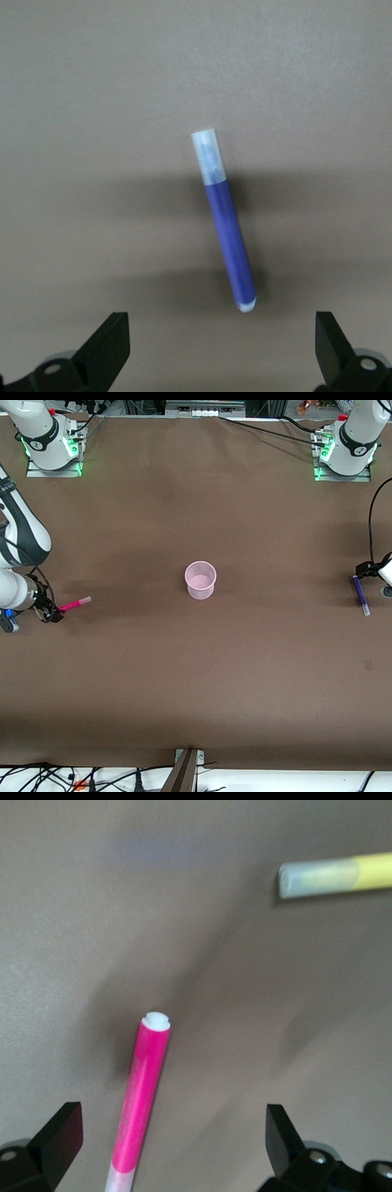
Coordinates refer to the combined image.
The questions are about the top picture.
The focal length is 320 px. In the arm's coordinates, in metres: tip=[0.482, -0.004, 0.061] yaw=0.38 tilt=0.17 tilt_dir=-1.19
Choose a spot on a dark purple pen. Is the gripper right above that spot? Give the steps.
Dark purple pen: pixel (228, 237)
Where the gripper would land: (228, 264)
Error right in the image ≈ 0.001 m
Error up in the image ≈ 0.020 m
Image right, in the arm's axes = (cos(yaw), sin(yaw)) = (cos(0.38), sin(0.38)) = (0.929, 0.371)
Image up, in the arm's axes = (-sin(yaw), cos(yaw)) = (-0.371, 0.929)
Move = error right × image right + error up × image up = 0.001 × (0.929, 0.371) + 0.020 × (-0.371, 0.929) = (-0.006, 0.019) m
New position = tip + move = (0.482, -0.004) + (-0.006, 0.019) = (0.476, 0.015) m
Distance to move = √((-0.006)² + 0.019²) = 0.01992 m
Lined up (within 0.02 m)? 0.01992 < 0.02, so yes
